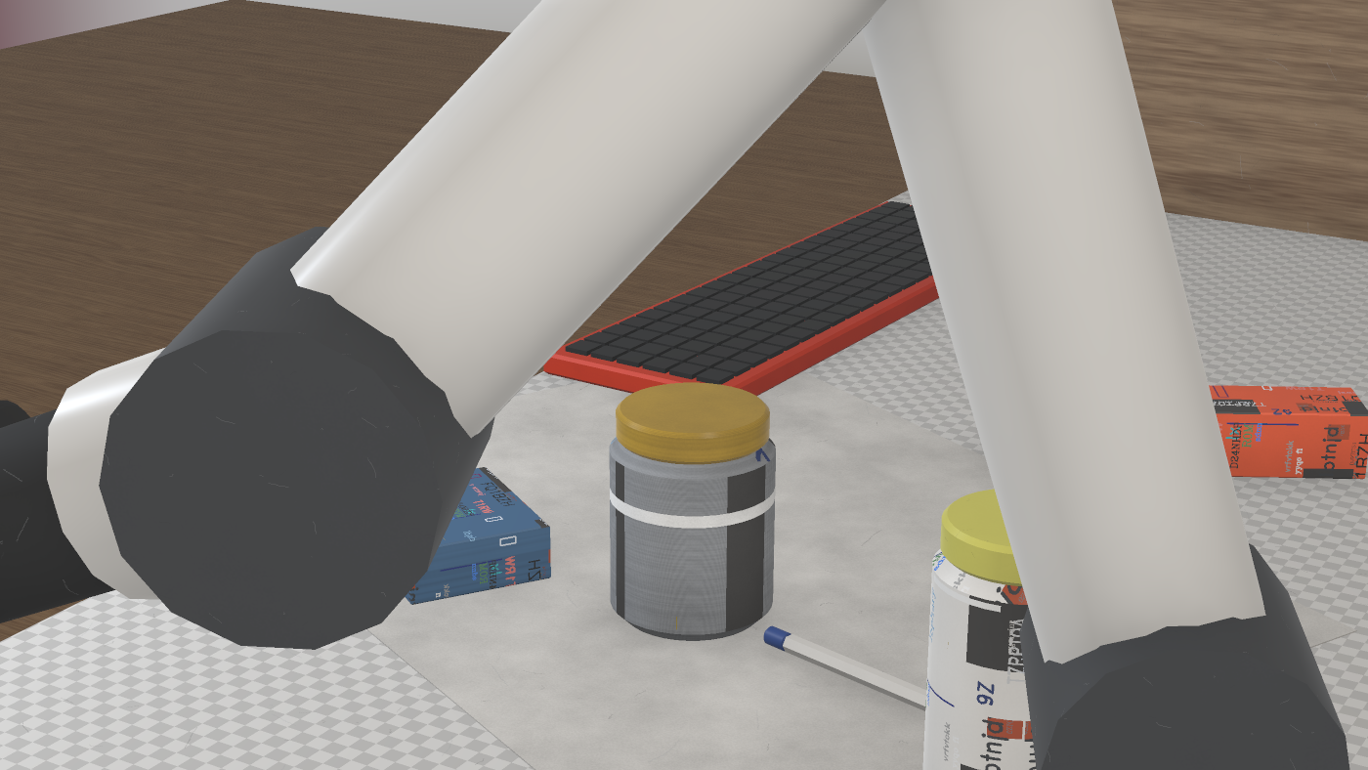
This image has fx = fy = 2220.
Who's farther from the camera here, pixel [965, 9] or the keyboard seen at [767, 312]?
=> the keyboard seen at [767, 312]
Are the camera and the jar seen at [692, 511] separated by more than 46 cm? Return a boolean.
=> true
Along the viewing direction, how far away is the pencil seen at [846, 667]? Give it in cm. No need to be exact.
=> approx. 97 cm
Measure how much further back pixel [656, 334] is relative to pixel [1346, 452]. Give it in cm. No need to be exact.
=> approx. 18 cm
How far does the camera sit from pixel [997, 49]? Give it in cm. No need to be exact.
=> approx. 62 cm
the depth at pixel [836, 632]? Give it in cm. No need to be exact.
=> approx. 102 cm
I'm wondering how far the keyboard seen at [767, 312] is from the jar seen at [692, 511]. Give it in cm. No need to be exact.
=> approx. 45 cm
